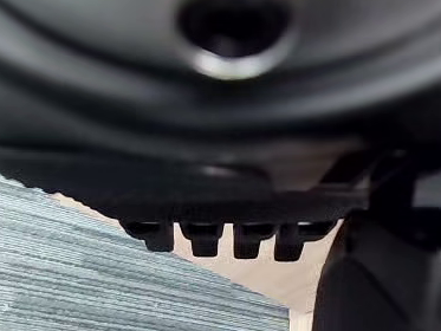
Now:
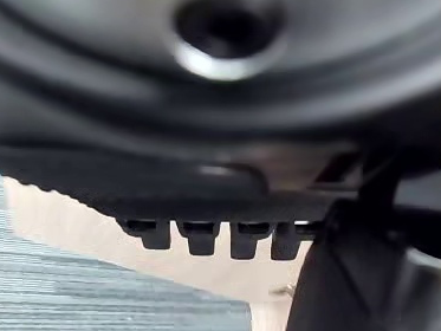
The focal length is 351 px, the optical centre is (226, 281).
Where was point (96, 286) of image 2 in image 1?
[124, 265]
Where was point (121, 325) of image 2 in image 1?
[145, 311]
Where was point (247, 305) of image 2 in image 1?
[283, 313]
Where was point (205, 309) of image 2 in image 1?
[237, 309]
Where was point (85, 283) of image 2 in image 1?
[114, 260]
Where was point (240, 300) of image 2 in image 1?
[276, 306]
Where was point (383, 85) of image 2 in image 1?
moved
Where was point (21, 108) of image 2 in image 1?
on the gripper
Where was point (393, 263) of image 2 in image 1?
on the gripper
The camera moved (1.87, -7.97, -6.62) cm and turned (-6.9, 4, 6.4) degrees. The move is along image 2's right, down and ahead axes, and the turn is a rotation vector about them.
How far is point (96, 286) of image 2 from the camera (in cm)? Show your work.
In image 1: (124, 265)
Lens distortion: small
Corrected for the turn = (124, 265) rotated by (6.9, -4, -6.4) degrees = (92, 235)
Shift in y = 235 − 286 = -51 px
Pixels from centre = 235 − 281 = -46 px
Depth = (focal length × move down − pixels from centre × move ahead) ÷ shift = (351 × (-7.97) − (-46) × (-6.62)) ÷ (-51) = (-2797.47 − 304.52) ÷ (-51) = -3101.99 ÷ (-51) = 60.8 cm
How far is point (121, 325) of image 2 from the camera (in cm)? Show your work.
In image 1: (145, 311)
Lens distortion: small
Corrected for the turn = (145, 311) rotated by (6.9, -4, -6.4) degrees = (121, 279)
Shift in y = 279 − 325 = -46 px
Pixels from centre = 279 − 281 = -2 px
Depth = (focal length × move down − pixels from centre × move ahead) ÷ shift = (351 × (-7.97) − (-2) × (-6.62)) ÷ (-46) = (-2797.47 − 13.24) ÷ (-46) = -2810.71 ÷ (-46) = 61.1 cm
